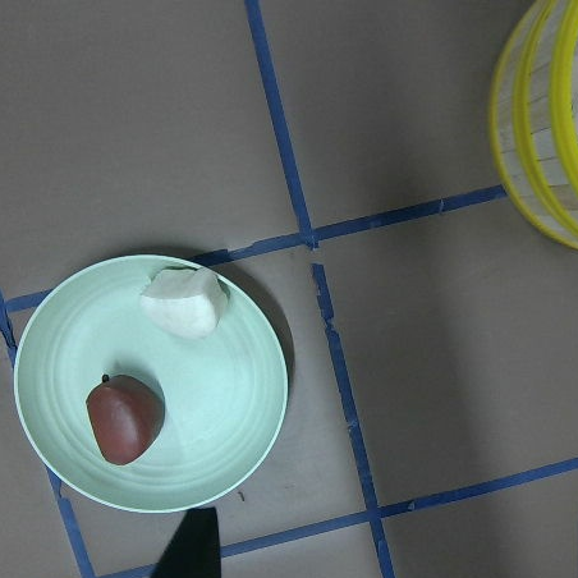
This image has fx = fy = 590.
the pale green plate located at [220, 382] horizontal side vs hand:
Left.
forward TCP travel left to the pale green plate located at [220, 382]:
30 centimeters.
